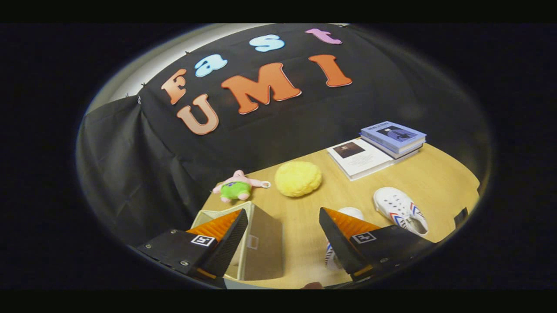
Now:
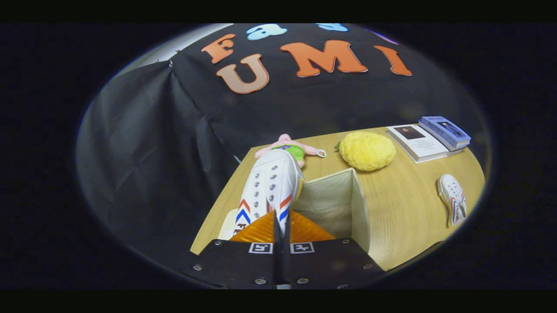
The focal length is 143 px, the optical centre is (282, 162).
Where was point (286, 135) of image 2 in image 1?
[239, 171]
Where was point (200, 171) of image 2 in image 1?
[178, 205]
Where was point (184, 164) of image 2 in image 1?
[164, 200]
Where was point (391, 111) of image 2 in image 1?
[337, 128]
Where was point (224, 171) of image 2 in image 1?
[200, 204]
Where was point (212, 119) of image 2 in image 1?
[182, 159]
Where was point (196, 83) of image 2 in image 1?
[165, 126]
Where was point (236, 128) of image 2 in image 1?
[203, 165]
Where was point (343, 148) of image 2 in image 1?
[275, 175]
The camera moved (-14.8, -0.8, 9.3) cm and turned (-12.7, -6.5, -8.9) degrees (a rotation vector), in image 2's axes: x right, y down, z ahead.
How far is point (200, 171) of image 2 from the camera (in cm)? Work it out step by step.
Match in image 1: (178, 205)
Lens distortion: too large to triangulate
Estimated depth ≈ 79.7 cm
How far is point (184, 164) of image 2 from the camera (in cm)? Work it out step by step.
Match in image 1: (164, 200)
Lens distortion: too large to triangulate
Estimated depth ≈ 69.5 cm
